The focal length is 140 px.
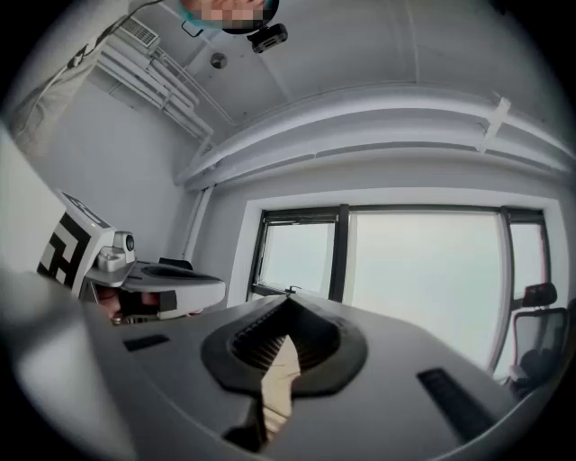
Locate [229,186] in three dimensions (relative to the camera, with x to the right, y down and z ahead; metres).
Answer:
(-0.746, -0.526, 1.602)

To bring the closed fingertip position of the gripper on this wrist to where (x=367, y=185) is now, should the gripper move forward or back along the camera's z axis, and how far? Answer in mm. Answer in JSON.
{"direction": "forward", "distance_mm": 737}

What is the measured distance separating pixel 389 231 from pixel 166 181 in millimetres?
2661

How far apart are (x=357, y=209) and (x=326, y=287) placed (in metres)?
0.75

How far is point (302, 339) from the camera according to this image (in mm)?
82

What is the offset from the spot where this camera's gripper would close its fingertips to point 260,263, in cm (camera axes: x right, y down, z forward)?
(-29.3, 33.7, 134.5)

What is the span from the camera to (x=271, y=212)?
61.31 inches

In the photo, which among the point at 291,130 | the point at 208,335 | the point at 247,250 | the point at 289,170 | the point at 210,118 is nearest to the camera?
the point at 208,335

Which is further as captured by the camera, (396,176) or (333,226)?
(333,226)

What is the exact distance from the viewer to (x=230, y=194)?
1601 mm

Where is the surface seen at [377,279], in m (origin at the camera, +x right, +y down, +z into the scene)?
(0.721, 0.413, 0.931)

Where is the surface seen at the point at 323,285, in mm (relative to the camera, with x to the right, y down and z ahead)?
(318, 513, 1124)

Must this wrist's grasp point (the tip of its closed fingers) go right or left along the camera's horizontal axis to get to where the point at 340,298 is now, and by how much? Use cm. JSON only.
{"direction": "right", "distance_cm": 41.4}

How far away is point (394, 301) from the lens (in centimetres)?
81.1

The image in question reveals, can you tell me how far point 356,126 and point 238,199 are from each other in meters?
1.32

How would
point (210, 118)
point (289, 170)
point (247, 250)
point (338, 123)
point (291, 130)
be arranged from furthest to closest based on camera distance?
point (210, 118) > point (247, 250) > point (289, 170) > point (291, 130) > point (338, 123)

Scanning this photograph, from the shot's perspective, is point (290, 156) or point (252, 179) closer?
point (290, 156)

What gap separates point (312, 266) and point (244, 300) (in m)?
0.80

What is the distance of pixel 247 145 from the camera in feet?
2.94

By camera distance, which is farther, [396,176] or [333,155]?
[333,155]

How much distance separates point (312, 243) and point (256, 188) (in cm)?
80.6

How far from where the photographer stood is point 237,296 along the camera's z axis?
1.21m

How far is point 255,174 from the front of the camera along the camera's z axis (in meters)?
1.29

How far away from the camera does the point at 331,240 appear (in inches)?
47.49

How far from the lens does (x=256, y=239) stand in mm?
1499

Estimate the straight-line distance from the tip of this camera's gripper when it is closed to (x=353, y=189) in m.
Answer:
0.97

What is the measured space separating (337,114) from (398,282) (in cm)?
122.4
